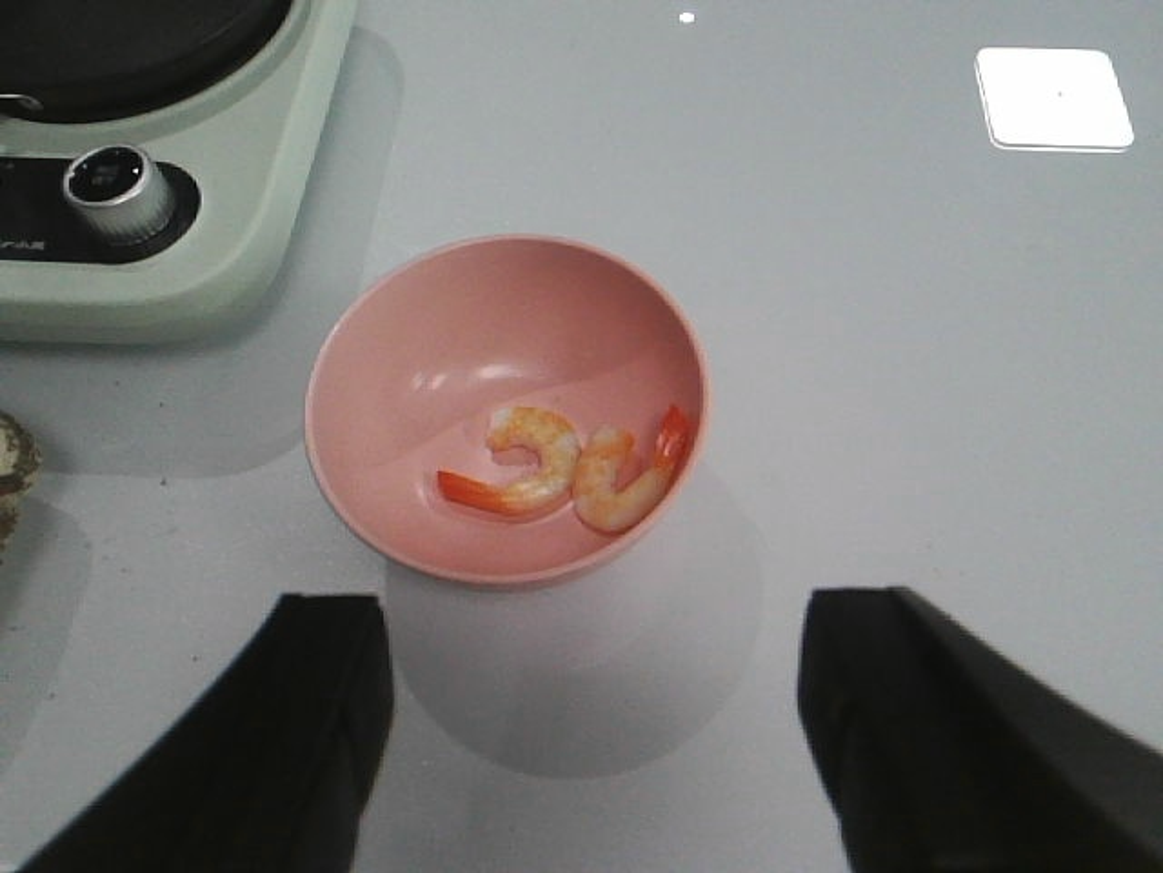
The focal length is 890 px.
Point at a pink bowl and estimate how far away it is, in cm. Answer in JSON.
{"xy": [495, 322], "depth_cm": 34.5}
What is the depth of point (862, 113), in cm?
43.9
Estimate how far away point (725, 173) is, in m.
0.422
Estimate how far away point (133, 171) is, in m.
0.325
